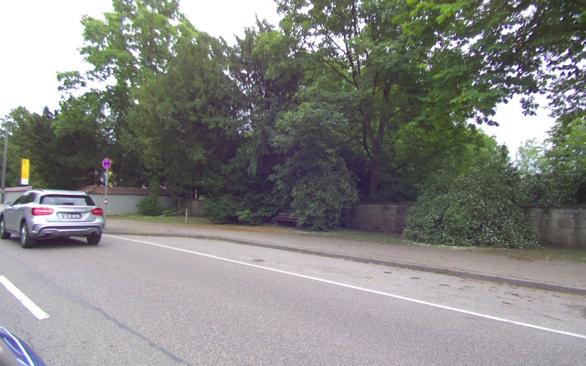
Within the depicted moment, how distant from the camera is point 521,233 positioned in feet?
34.8

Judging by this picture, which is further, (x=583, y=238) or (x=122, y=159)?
(x=122, y=159)

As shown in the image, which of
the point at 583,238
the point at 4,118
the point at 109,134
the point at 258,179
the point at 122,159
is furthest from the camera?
the point at 4,118

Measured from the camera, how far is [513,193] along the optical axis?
10.9 metres

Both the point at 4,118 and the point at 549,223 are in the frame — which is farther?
the point at 4,118

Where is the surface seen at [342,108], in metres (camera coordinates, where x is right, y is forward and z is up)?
(1.66, 11.49, 2.41)

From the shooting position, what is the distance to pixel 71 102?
73.6ft

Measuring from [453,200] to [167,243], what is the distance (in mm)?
9307

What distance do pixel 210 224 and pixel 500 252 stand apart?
45.6ft

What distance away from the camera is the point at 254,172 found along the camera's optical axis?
50.2 feet

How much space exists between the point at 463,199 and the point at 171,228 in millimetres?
12075

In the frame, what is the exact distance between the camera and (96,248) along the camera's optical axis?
9.41m

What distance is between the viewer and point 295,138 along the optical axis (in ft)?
40.9

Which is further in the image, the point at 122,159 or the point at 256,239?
the point at 122,159

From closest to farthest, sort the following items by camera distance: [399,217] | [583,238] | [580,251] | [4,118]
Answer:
[580,251]
[583,238]
[399,217]
[4,118]

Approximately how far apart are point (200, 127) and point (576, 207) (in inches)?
669

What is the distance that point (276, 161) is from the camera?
17.2 m

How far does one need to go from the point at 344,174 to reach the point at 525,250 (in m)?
7.66

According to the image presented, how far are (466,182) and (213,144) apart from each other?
12174 mm

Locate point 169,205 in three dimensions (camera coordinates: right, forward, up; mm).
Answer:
(-9559, 27095, -1696)

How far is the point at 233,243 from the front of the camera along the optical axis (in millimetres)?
11970

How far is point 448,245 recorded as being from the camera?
1079 cm

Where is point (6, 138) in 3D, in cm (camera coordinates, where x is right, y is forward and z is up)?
(-3443, 4230, 517)
